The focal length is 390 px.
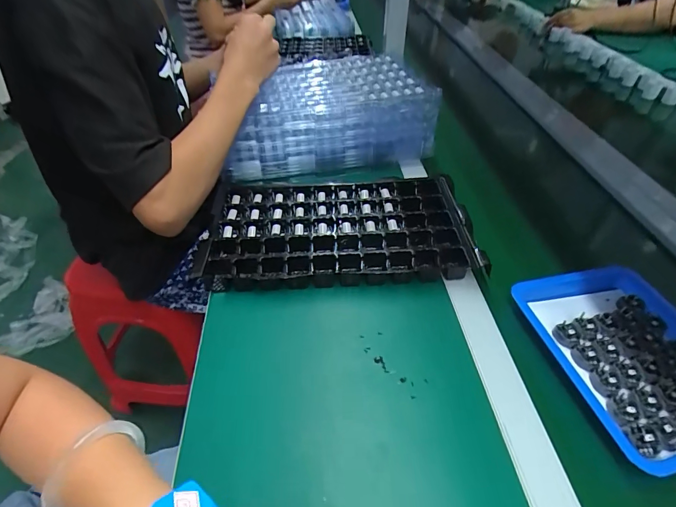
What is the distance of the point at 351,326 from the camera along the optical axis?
440mm

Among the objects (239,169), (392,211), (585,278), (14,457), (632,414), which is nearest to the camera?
(14,457)

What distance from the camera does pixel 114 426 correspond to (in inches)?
11.42

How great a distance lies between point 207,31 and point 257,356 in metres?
1.032

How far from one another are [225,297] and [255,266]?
5.3 centimetres

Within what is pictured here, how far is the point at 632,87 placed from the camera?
952mm

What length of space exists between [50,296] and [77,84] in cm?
116.8

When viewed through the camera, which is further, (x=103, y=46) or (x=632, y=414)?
(x=103, y=46)

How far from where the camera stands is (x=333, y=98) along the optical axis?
0.635 meters

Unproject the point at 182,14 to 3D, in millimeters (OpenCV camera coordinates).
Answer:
(-438, -676, 1089)

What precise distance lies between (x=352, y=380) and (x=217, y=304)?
193 mm

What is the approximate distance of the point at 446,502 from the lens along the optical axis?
1.100ft

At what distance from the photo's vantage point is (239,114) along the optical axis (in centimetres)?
59.7

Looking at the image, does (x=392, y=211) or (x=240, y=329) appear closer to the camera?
(x=240, y=329)

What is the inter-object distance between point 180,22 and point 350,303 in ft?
3.607

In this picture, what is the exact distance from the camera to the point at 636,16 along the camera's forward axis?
3.642 feet

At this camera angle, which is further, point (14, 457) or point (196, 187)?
point (196, 187)

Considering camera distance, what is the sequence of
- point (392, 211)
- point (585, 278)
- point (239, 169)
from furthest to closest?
point (239, 169)
point (392, 211)
point (585, 278)

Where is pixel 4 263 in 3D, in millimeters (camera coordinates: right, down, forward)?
(-1216, 36, 1407)

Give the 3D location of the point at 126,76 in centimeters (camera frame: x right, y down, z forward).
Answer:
(-24.7, -20.6, 44.9)

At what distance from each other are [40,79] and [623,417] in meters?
0.721

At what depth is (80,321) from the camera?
2.814ft

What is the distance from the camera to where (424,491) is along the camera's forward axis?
0.338 m
